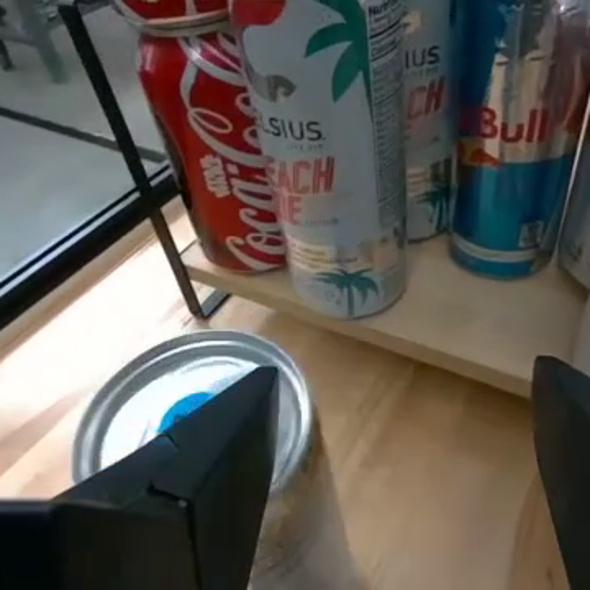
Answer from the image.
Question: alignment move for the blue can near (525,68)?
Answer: 0.056 m to the right, 0.068 m up

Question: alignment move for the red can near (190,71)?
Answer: 0.065 m to the left, 0.068 m up

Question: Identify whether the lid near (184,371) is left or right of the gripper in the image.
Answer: left

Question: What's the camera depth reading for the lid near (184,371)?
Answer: 0.129 m

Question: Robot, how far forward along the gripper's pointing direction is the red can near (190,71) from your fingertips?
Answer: 0.122 m

